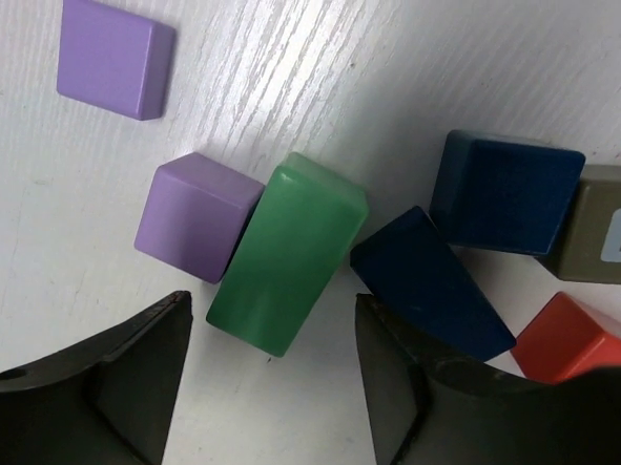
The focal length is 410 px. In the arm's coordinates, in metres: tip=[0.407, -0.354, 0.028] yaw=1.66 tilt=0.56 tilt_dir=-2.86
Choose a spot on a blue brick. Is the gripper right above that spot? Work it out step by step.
Blue brick: pixel (505, 189)
Where the gripper would land: (271, 302)
Offset right in the picture: about 0.067 m
Offset up in the picture: about 0.046 m
Picture right, in the arm's axes = (cos(yaw), sin(yaw)) = (cos(1.66), sin(1.66)) = (-0.089, 0.996)
Picture up, in the arm's axes = (-sin(yaw), cos(yaw)) = (-0.996, -0.089)
Move = offset right * picture right + offset up * picture up = 0.067 * (-0.089, 0.996) + 0.046 * (-0.996, -0.089) = (-0.052, 0.063) m
Goal = tip + move = (0.407, -0.354) + (-0.052, 0.063) = (0.355, -0.291) m
Distance to move = sqrt((-0.052)^2 + 0.063^2) = 0.082 m
Lined up (within 0.02 m)? 0.082 >= 0.02, so no
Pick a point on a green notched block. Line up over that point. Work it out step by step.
Green notched block: pixel (309, 215)
Where the gripper would land: (271, 302)
Offset right in the picture: about 0.014 m
Offset up in the picture: about 0.037 m
Picture right, in the arm's axes = (cos(yaw), sin(yaw)) = (cos(1.66), sin(1.66)) = (-0.089, 0.996)
Picture up, in the arm's axes = (-sin(yaw), cos(yaw)) = (-0.996, -0.089)
Move = offset right * picture right + offset up * picture up = 0.014 * (-0.089, 0.996) + 0.037 * (-0.996, -0.089) = (-0.038, 0.011) m
Goal = tip + move = (0.407, -0.354) + (-0.038, 0.011) = (0.369, -0.343) m
Distance to move = sqrt((-0.038)^2 + 0.011^2) = 0.040 m
Lined up already (within 0.02 m)? 0.040 >= 0.02, so no
